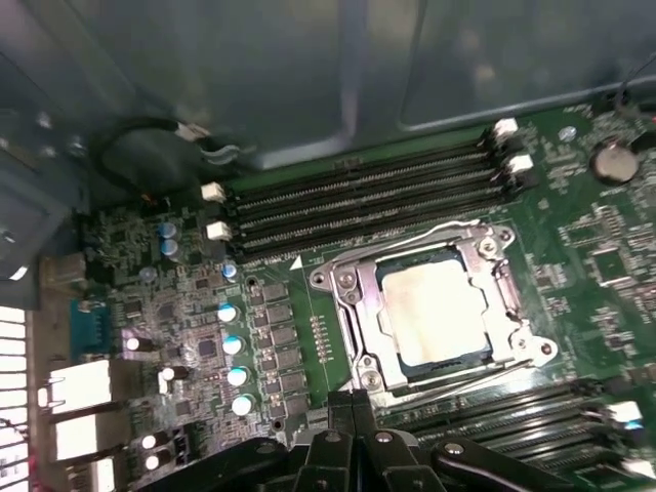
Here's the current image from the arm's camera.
farthest of the spot at pixel (x=257, y=464) and the spot at pixel (x=175, y=289):
The spot at pixel (x=175, y=289)
the spot at pixel (x=477, y=84) depth (from camera):
18.7 cm
depth at the spot at pixel (x=159, y=370):
18.7 cm
straight-line distance the spot at pixel (x=175, y=289) to the spot at pixel (x=269, y=321):
5.0 cm
the spot at pixel (x=201, y=325) observed depth:
19.2 cm
